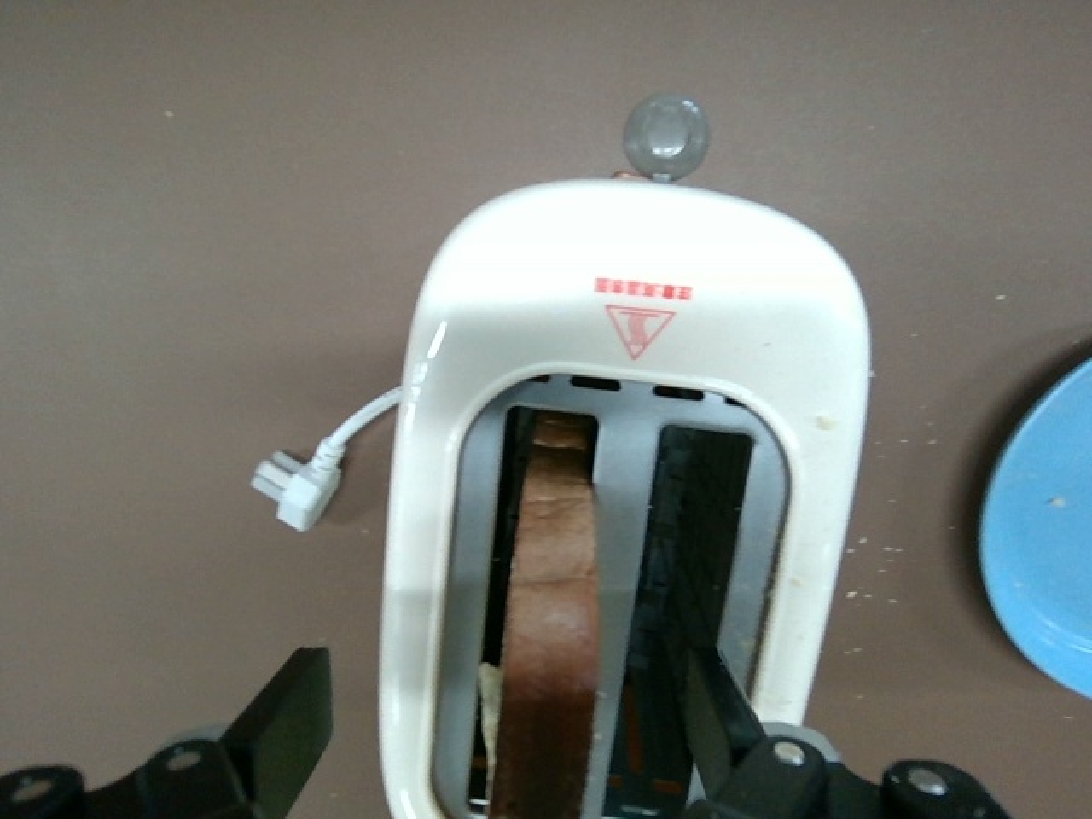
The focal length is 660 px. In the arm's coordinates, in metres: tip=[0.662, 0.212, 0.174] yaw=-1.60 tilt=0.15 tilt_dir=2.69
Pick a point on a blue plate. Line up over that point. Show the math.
Blue plate: pixel (1036, 516)
Spot straight below the gripper: (510, 667)
Offset right in the image ≈ 0.242 m
Offset up in the image ≈ -0.029 m (measured in the arm's xy plane; from this camera angle, the point appears above the landing spot)
Image right, in the arm's axes = (cos(yaw), sin(yaw)) = (cos(-1.60), sin(-1.60)) = (-0.029, -1.000)
Image up, in the arm's axes = (-sin(yaw), cos(yaw)) = (1.000, -0.029)
Move = offset right × image right + offset up × image up = 0.242 × (-0.029, -1.000) + (-0.029) × (1.000, -0.029) = (-0.036, -0.241) m
New position = tip + move = (0.662, 0.212) + (-0.036, -0.241) = (0.626, -0.029) m
Length of the move = √((-0.036)² + (-0.241)²) = 0.244 m
Lined up already (within 0.02 m)? 0.244 ≥ 0.02, so no
